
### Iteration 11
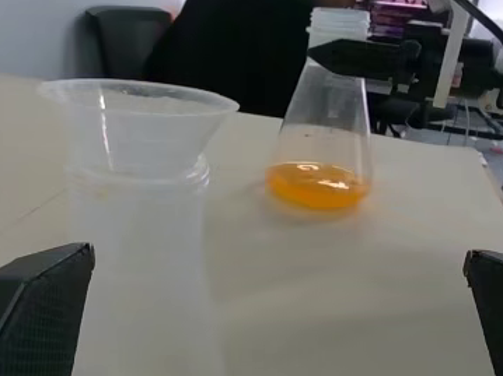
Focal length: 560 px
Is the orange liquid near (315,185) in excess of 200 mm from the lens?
Yes

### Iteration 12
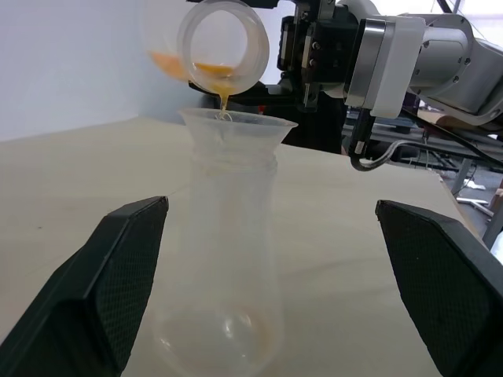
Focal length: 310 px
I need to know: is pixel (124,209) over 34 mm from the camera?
Yes
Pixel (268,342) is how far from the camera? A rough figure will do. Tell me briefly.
Roughly 214 mm.
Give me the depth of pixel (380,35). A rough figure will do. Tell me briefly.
Its depth is about 170 mm.

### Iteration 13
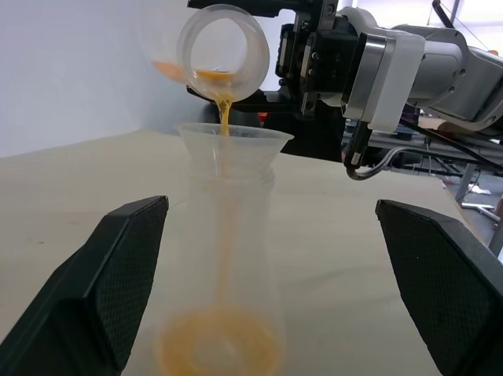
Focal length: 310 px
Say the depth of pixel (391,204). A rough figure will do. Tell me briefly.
Depth: 95 mm.
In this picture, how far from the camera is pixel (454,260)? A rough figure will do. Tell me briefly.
66 mm, roughly.
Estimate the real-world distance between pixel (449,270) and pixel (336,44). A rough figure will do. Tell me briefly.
It comes to 140 mm.

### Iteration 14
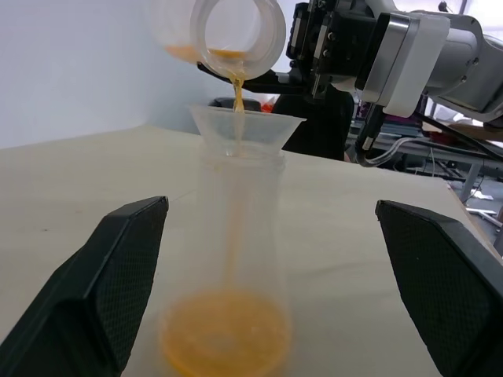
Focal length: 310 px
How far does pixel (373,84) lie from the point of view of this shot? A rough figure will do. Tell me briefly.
That's 177 mm.
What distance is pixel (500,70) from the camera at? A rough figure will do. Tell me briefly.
Looks like 199 mm.
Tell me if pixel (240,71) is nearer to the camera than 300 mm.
Yes
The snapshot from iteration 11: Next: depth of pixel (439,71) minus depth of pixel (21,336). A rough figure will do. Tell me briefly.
It's 298 mm deeper.

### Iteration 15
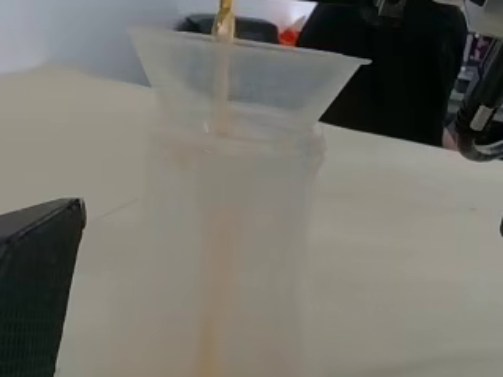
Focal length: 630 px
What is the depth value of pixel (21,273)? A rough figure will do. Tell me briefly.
Looks like 74 mm.
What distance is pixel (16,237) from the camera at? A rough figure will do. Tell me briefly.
75 mm.
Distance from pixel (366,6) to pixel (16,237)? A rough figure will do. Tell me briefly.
Around 146 mm, point to point.
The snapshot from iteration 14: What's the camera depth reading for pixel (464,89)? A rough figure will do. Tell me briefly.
Close to 208 mm.
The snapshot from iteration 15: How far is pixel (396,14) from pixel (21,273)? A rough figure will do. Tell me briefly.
~140 mm
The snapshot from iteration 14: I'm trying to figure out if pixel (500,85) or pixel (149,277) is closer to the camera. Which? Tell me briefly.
Pixel (149,277), by the look of it.
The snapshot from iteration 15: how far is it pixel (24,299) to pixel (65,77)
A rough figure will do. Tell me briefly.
approx 843 mm
